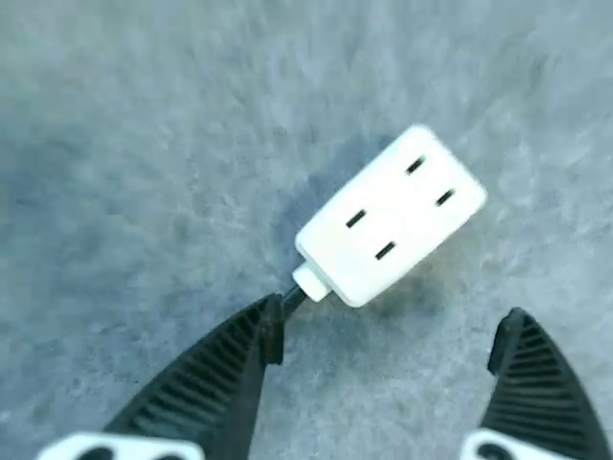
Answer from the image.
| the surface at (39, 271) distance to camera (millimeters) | 153 |
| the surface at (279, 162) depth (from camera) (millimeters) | 154 |
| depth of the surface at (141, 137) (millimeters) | 157 |
